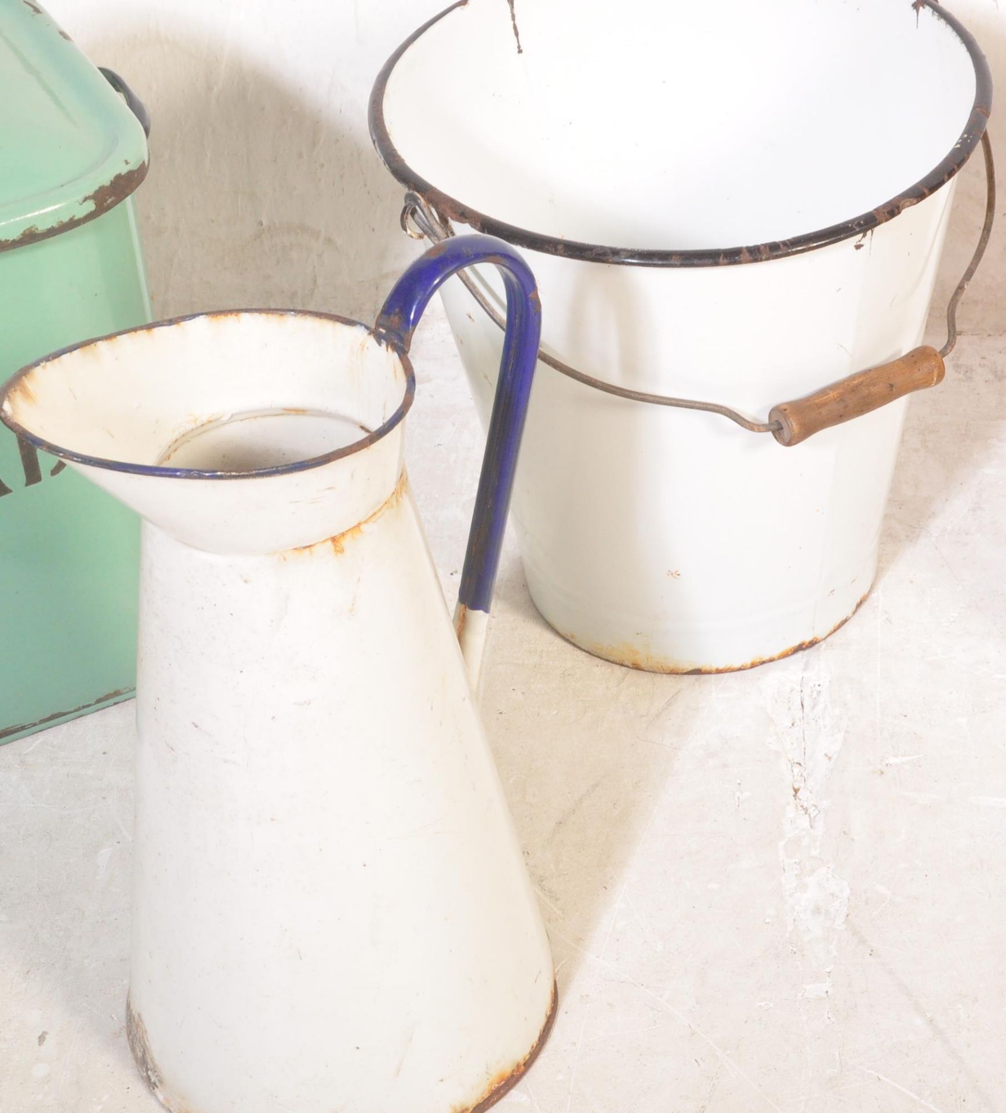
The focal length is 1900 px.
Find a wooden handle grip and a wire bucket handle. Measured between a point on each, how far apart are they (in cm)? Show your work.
Wooden handle grip: at (856, 394), depth ≈ 90.1 cm
Wire bucket handle: at (780, 415), depth ≈ 89.8 cm
Gap in the image plane ≈ 3.8 cm
Depth gap = 90.1 - 89.8 = 0.3 cm
Total distance = √(gap in the image plane² + depth gap²) = √(3.8² + 0.3²) = 3.8 cm
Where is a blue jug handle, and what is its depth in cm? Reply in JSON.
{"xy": [502, 412], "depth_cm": 78.5}
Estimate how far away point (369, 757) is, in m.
0.740
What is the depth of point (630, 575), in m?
1.001
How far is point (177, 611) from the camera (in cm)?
71.8
